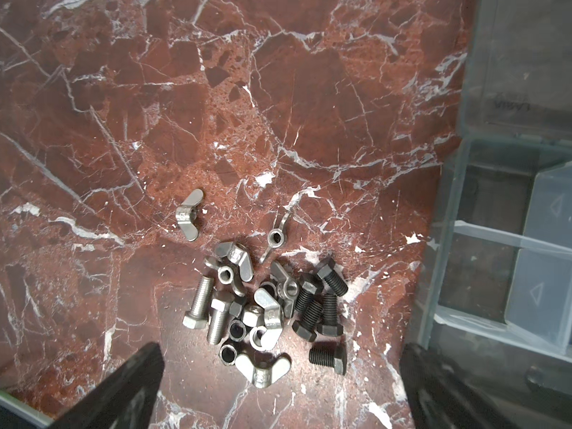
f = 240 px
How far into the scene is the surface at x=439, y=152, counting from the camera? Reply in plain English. The estimated depth of the surface at x=439, y=152 from the camera is 231mm.
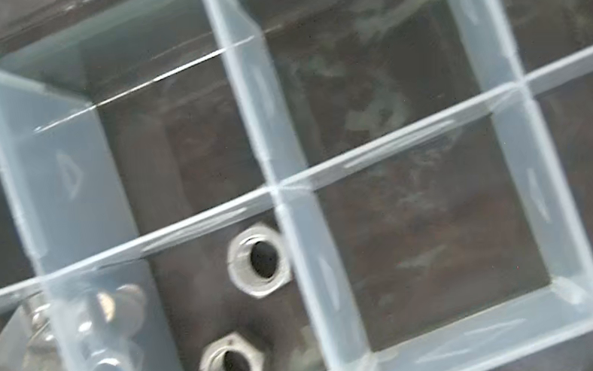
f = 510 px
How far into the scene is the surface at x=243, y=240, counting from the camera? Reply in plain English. The estimated depth of the surface at x=243, y=240 from the camera is 192mm.
